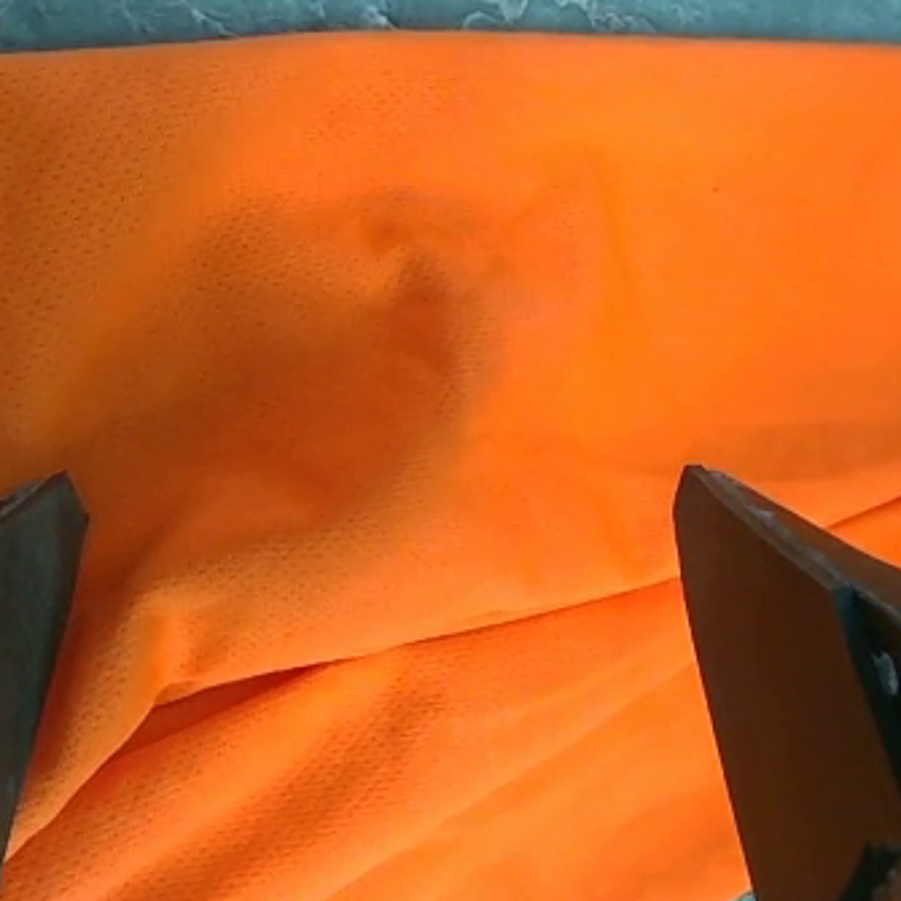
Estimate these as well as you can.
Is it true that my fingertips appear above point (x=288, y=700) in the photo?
yes
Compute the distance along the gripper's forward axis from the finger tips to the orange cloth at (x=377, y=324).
approximately 35 mm
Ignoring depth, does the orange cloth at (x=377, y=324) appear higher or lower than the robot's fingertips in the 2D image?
higher
